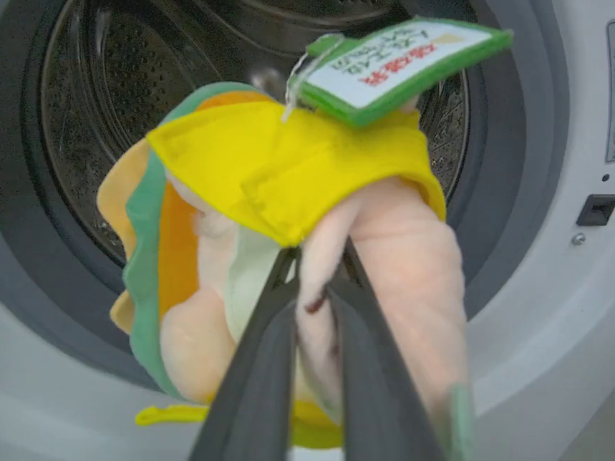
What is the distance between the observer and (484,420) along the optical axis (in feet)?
0.97

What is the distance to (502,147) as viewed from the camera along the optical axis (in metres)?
0.20

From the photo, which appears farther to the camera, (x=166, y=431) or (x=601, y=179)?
(x=166, y=431)

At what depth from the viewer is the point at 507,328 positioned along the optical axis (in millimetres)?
266

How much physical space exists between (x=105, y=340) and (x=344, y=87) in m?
0.23

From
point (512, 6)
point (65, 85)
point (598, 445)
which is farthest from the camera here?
point (598, 445)

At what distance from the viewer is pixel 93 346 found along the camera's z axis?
0.777 feet

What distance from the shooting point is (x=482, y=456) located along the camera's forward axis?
33.6 centimetres

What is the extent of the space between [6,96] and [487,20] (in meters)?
0.24

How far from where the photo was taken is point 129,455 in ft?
0.95

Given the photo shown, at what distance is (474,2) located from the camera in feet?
0.49

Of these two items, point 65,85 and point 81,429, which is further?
point 81,429

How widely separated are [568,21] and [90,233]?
342 millimetres

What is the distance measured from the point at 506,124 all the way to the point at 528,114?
1.7 cm

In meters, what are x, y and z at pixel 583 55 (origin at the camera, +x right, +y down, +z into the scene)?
(0.140, -0.089, 0.162)

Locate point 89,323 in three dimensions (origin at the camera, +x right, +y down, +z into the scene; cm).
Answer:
(-14.3, 6.1, 23.7)

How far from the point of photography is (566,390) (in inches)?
11.30

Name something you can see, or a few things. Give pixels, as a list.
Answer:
- steel drum (100, 95)
- plush laundry (293, 239)
